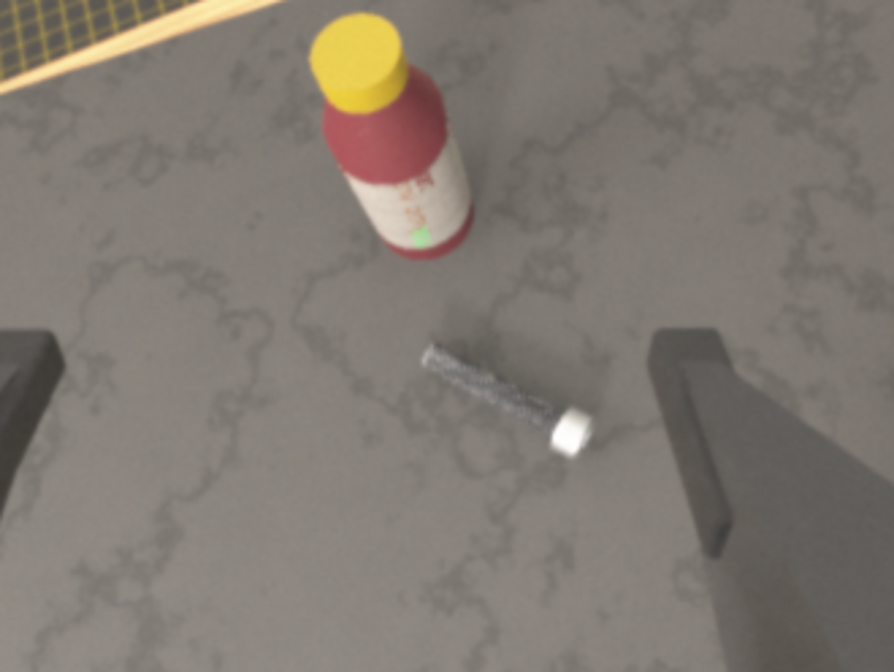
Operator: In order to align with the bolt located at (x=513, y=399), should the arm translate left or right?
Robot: The answer is right.
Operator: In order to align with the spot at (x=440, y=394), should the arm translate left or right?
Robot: The answer is right.
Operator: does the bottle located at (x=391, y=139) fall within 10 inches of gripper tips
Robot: yes
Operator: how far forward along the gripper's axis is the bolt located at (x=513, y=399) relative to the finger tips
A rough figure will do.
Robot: I'd say 14 centimetres.
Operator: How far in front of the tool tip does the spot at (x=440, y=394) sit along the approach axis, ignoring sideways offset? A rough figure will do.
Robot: Roughly 15 centimetres ahead of the tips.
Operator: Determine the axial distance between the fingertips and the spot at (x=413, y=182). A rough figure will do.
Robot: Approx. 17 centimetres.
